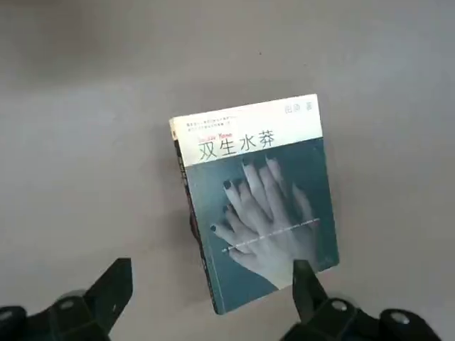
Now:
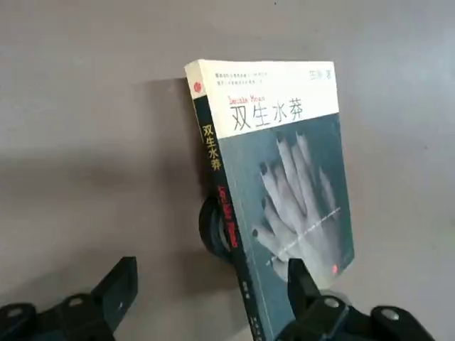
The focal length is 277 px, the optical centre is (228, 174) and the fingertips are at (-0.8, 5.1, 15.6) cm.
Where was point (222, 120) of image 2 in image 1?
[190, 153]
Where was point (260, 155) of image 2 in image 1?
[224, 175]
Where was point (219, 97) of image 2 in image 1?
[188, 139]
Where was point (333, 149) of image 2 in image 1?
[312, 168]
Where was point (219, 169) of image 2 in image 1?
[186, 185]
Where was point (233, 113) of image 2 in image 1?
[201, 148]
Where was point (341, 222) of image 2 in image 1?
[319, 231]
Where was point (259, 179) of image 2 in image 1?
[222, 192]
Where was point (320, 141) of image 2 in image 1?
[296, 162]
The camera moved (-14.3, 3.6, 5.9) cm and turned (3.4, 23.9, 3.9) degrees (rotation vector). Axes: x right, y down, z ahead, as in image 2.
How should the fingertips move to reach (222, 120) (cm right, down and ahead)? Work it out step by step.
Same point in image 1: (190, 153)
Lens distortion: small
With the camera's turn undone = (190, 153) rotated by (-3.4, -23.9, -3.9) degrees = (56, 175)
Disparity in x = 56 - 222 = -166 px
Pixels from centre = 56 - 228 = -172 px
Depth = (focal length × move right - pixels from centre × move ahead) / disparity = (277 × (-14.3) - (-172) × 5.9) / (-166) = (-3961.1 - (-1014.8)) / (-166) = -2946.3 / (-166) = 17.7 cm
Right of the camera = (x - centre x) × depth / focal length = (222 - 228) × 17.7 / 277 = -0.4 cm
Down from the camera = (y - centre y) × depth / focal length = (120 - 174) × 17.7 / 277 = -3.5 cm
From the fingertips = (right, down, depth) - fingertips = (-0.4, -3.5, 17.7) - (-0.8, 5.1, 15.6) = (0.4, -8.6, 2.1) cm
Between the fingers? no
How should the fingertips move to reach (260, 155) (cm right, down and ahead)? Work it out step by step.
Same point in image 1: (224, 175)
Lens distortion: small
With the camera's turn undone = (224, 175) rotated by (-3.4, -23.9, -3.9) degrees = (101, 197)
Disparity in x = 101 - 260 = -159 px
Pixels from centre = 101 - 228 = -127 px
Depth = (focal length × move right - pixels from centre × move ahead) / disparity = (277 × (-14.3) - (-127) × 5.9) / (-159) = (-3961.1 - (-749.3)) / (-159) = -3211.8 / (-159) = 20.2 cm
Right of the camera = (x - centre x) × depth / focal length = (260 - 228) × 20.2 / 277 = 2.3 cm
Down from the camera = (y - centre y) × depth / focal length = (155 - 174) × 20.2 / 277 = -1.4 cm
From the fingertips = (right, down, depth) - fingertips = (2.3, -1.4, 20.2) - (-0.8, 5.1, 15.6) = (3.1, -6.5, 4.6) cm
Between the fingers? no
